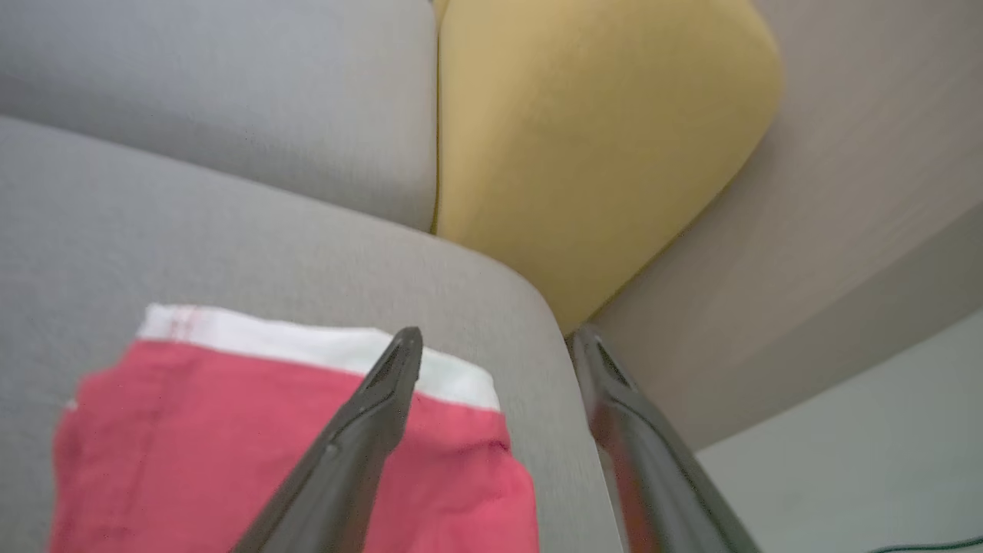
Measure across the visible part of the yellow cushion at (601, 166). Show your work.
Physical size ≈ 38.4 cm
Edges: (439, 166), (739, 166)
Size in pixels = 739 - 439 = 300 px
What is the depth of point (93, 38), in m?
0.373
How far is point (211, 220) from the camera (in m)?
0.286
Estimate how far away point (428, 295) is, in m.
0.346
